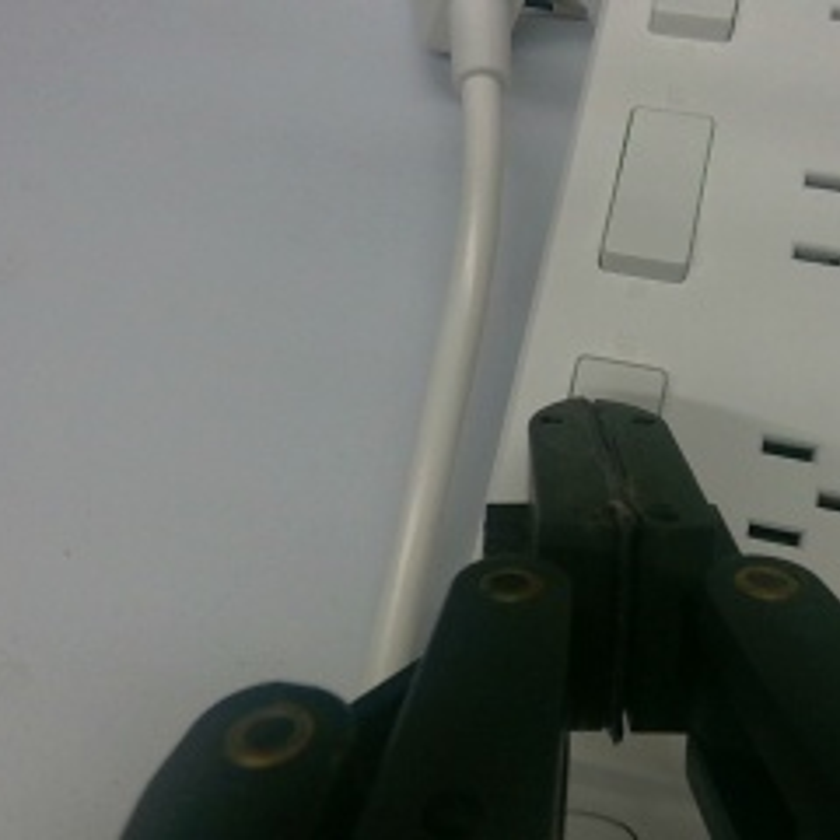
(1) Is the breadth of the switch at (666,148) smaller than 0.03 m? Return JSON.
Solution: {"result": true}
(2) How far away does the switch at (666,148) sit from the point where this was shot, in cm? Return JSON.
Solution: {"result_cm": 12.3}
